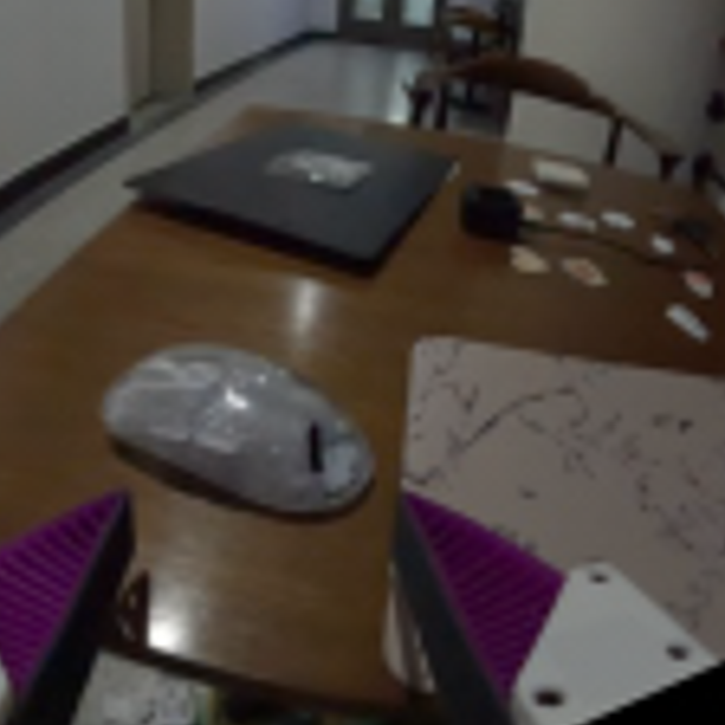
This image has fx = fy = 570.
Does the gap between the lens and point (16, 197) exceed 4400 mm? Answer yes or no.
No
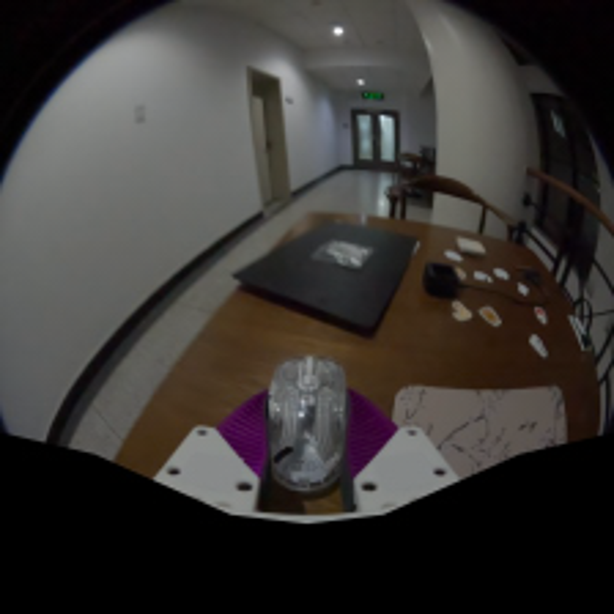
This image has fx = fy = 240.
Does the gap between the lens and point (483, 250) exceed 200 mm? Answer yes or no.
Yes
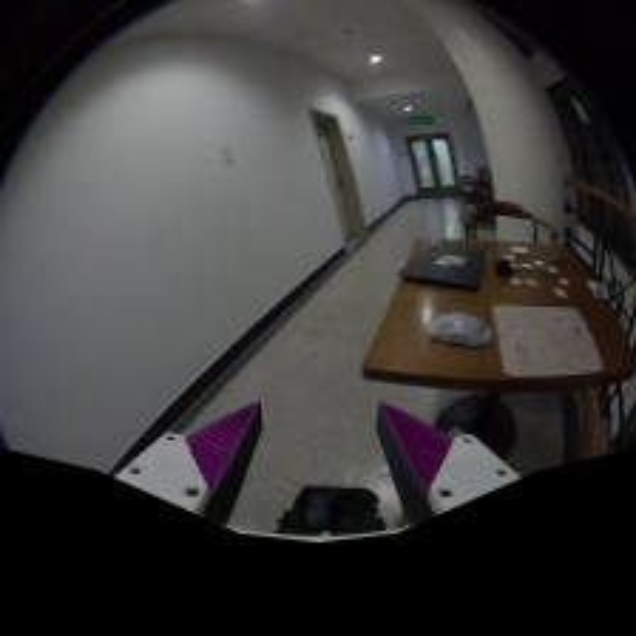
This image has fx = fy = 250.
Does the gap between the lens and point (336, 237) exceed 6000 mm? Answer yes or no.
No
